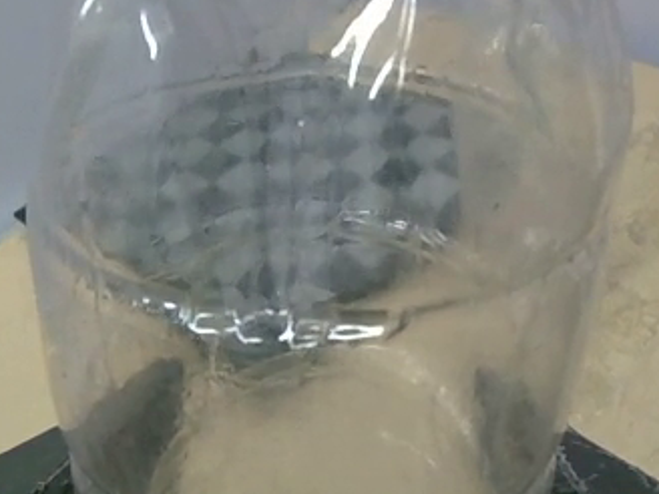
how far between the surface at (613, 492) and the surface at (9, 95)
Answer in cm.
67.9 cm
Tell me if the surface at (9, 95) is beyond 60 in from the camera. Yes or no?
no
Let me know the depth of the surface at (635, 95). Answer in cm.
65.7 cm
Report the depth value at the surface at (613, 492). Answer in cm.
8.6 cm
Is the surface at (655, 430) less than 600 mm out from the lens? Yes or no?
yes
